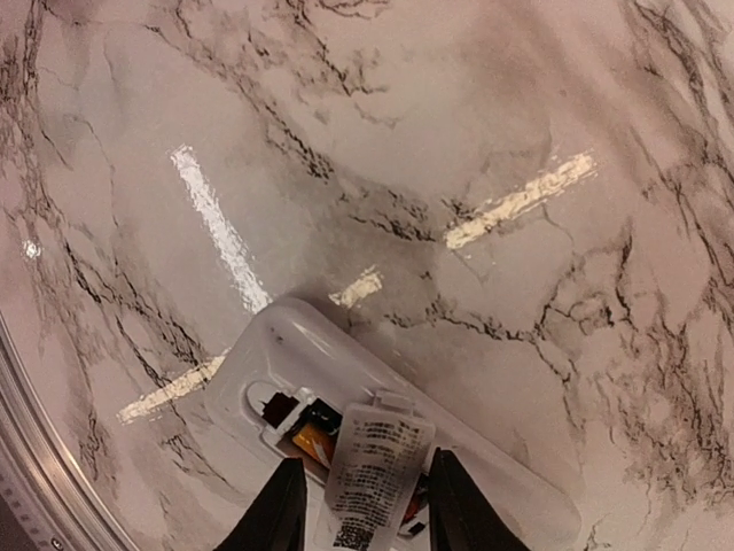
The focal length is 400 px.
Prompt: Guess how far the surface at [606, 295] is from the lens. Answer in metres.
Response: I'd estimate 0.107 m.

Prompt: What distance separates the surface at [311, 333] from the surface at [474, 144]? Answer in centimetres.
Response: I'd say 7.1 cm.

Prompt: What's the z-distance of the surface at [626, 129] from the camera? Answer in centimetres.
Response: It's roughly 10.0 cm from the lens.

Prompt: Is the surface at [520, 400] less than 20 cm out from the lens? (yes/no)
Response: yes

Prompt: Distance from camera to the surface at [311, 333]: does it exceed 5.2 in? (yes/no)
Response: no

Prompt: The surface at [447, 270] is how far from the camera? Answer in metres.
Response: Around 0.113 m.

